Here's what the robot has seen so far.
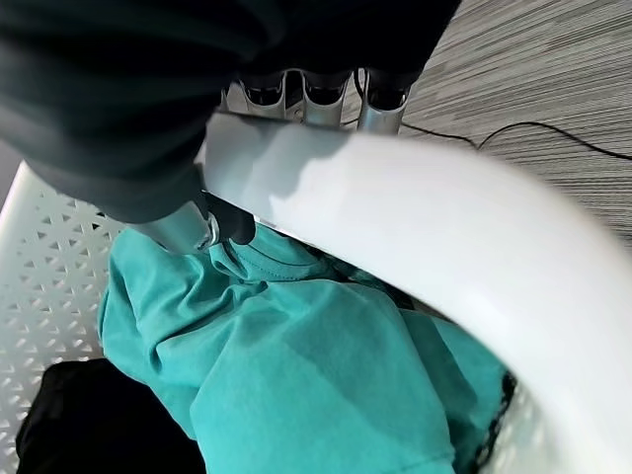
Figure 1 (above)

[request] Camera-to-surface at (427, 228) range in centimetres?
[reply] 6.4
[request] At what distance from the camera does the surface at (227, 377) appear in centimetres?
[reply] 11.5
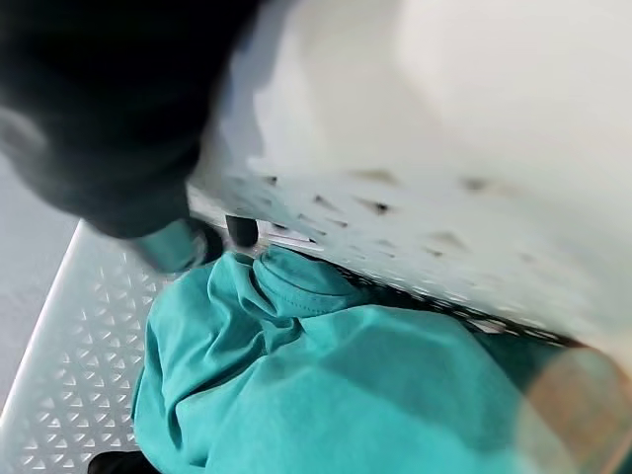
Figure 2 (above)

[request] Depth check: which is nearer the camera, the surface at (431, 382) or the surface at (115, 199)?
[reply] surface at (115, 199)
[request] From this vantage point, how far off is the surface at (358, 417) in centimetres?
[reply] 9.1
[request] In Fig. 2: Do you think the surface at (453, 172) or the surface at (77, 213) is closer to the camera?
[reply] surface at (453, 172)
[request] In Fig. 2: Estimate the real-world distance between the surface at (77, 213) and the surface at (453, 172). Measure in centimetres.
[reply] 7.9
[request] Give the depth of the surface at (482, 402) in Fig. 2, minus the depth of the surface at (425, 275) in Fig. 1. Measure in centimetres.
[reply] 2.1
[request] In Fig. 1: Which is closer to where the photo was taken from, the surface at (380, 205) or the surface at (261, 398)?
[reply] surface at (380, 205)
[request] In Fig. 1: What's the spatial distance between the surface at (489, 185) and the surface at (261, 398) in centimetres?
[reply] 9.5
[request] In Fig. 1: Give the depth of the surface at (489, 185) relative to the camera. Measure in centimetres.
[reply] 6.0
